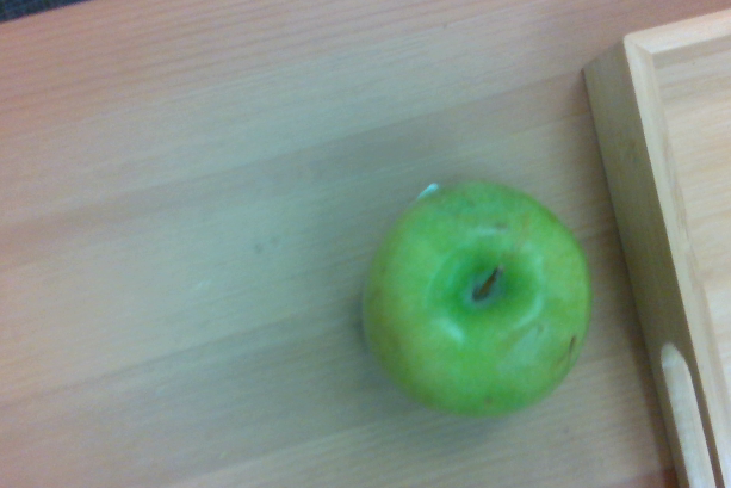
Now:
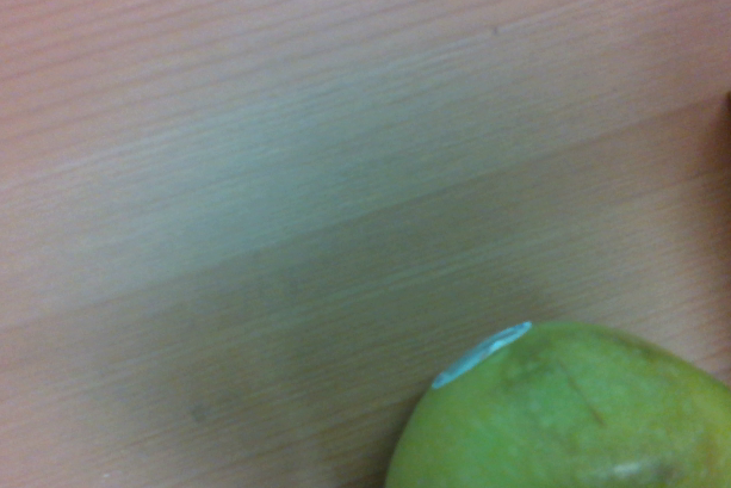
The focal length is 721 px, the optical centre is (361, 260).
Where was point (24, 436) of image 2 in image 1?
[154, 255]
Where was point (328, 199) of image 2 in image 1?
[339, 124]
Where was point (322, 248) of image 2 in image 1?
[334, 152]
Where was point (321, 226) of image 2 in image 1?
[334, 139]
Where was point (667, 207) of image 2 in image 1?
[545, 138]
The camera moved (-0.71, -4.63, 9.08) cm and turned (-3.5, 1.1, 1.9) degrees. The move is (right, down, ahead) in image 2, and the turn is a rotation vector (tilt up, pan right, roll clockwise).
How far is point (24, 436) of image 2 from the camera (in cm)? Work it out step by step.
Same point in image 1: (154, 255)
Lens distortion: small
Without the rotation = (154, 255) rotated by (3.5, -1.1, -1.9) degrees = (138, 218)
Shift in y = 218 - 436 = -218 px
Pixels from centre = 218 - 260 = -42 px
Depth = (focal length * move down - pixels from centre * move ahead) / shift = (721 * (-4.63) - (-42) * 9.08) / (-218) = (-3338.23 - (-381.36)) / (-218) = -2956.87 / (-218) = 13.6 cm
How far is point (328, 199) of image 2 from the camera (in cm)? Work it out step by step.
Same point in image 1: (339, 124)
Lens distortion: small
Without the rotation = (339, 124) rotated by (3.5, -1.1, -1.9) degrees = (319, 79)
Shift in y = 79 - 199 = -120 px
Pixels from centre = 79 - 260 = -181 px
Depth = (focal length * move down - pixels from centre * move ahead) / shift = (721 * (-4.63) - (-181) * 9.08) / (-120) = (-3338.23 - (-1643.48)) / (-120) = -1694.75 / (-120) = 14.1 cm
